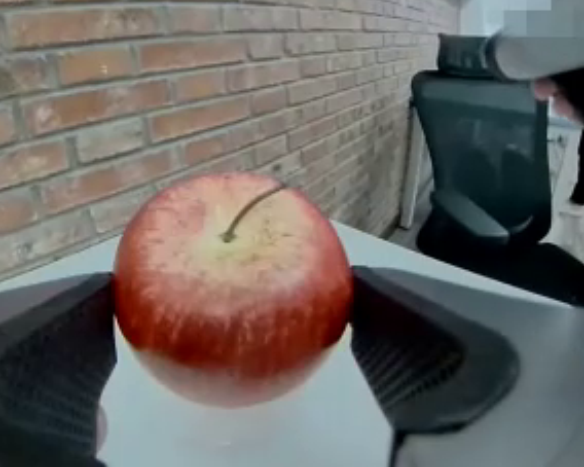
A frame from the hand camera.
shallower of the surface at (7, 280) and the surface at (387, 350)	surface at (387, 350)
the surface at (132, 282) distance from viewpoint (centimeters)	7.3
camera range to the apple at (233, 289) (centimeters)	7.3
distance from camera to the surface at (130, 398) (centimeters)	28.3
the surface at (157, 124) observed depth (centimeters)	44.1
